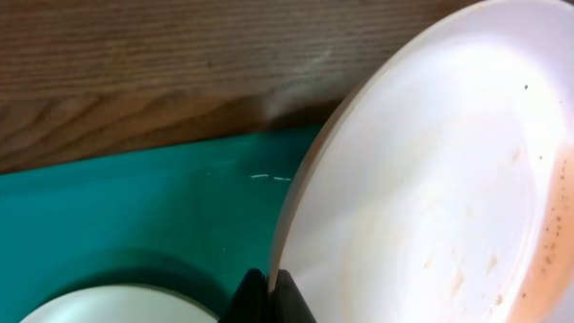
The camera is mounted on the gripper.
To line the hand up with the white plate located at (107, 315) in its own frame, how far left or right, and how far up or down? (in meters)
The gripper should go 0.113 m left and 0.113 m down.
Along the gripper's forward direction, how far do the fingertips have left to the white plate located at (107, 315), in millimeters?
Approximately 81 mm.
